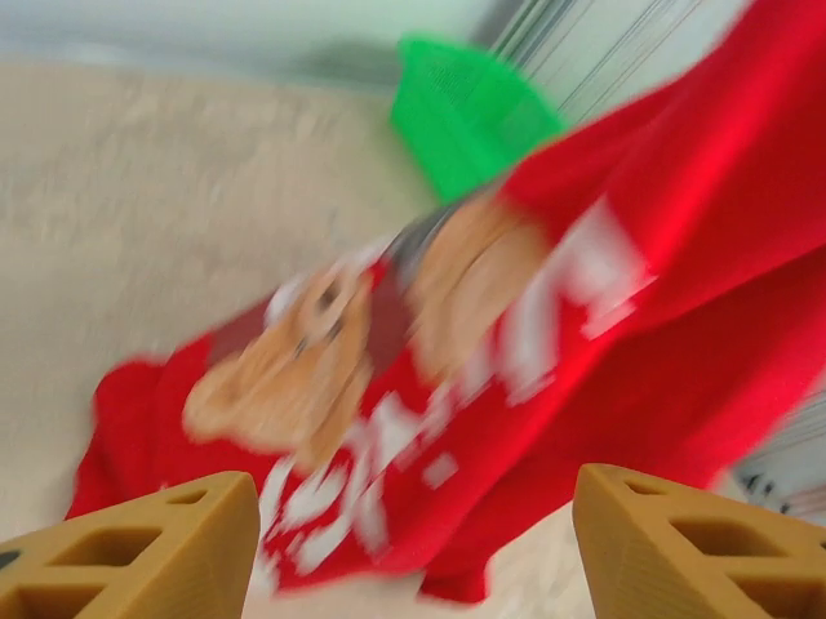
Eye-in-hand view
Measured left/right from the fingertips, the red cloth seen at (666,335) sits 7 centimetres right.
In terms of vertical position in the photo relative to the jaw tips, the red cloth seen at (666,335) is further up.
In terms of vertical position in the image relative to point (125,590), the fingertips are further up.
